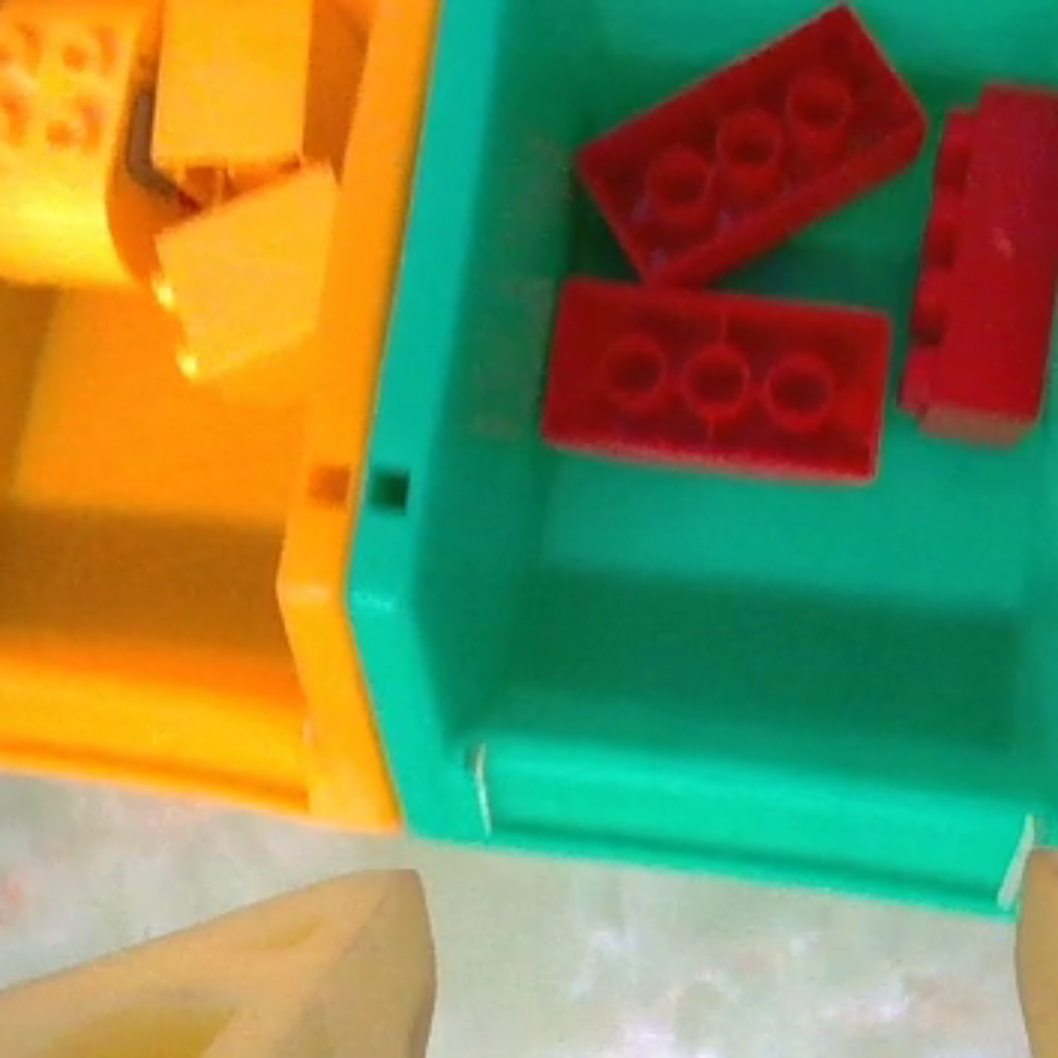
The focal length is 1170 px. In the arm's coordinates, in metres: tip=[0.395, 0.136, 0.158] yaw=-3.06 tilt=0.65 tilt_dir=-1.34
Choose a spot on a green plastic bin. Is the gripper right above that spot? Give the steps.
Green plastic bin: pixel (756, 639)
Going straight down, the gripper lands at: (788, 807)
Error right in the image ≈ -0.008 m
Error up in the image ≈ 0.030 m
Image right, in the arm's axes = (cos(yaw), sin(yaw)) = (cos(-3.06), sin(-3.06)) = (-0.997, -0.082)
Image up, in the arm's axes = (-sin(yaw), cos(yaw)) = (0.082, -0.997)
Move = error right × image right + error up × image up = -0.008 × (-0.997, -0.082) + 0.030 × (0.082, -0.997) = (0.010, -0.029) m
Goal = tip + move = (0.395, 0.136) + (0.010, -0.029) = (0.405, 0.107) m
Distance to move = √(0.010² + (-0.029)²) = 0.031 m
Lined up (within 0.02 m)? 0.031 ≥ 0.02, so no
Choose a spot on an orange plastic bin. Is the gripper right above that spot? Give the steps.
Orange plastic bin: pixel (34, 606)
Going straight down, the gripper lands at: (788, 807)
Error right in the image ≈ -0.162 m
Error up in the image ≈ 0.040 m
Image right, in the arm's axes = (cos(yaw), sin(yaw)) = (cos(-3.06), sin(-3.06)) = (-0.997, -0.082)
Image up, in the arm's axes = (-sin(yaw), cos(yaw)) = (0.082, -0.997)
Move = error right × image right + error up × image up = -0.162 × (-0.997, -0.082) + 0.040 × (0.082, -0.997) = (0.165, -0.027) m
Goal = tip + move = (0.395, 0.136) + (0.165, -0.027) = (0.560, 0.109) m
Distance to move = √(0.165² + (-0.027)²) = 0.167 m
Lined up (within 0.02 m)? 0.167 ≥ 0.02, so no
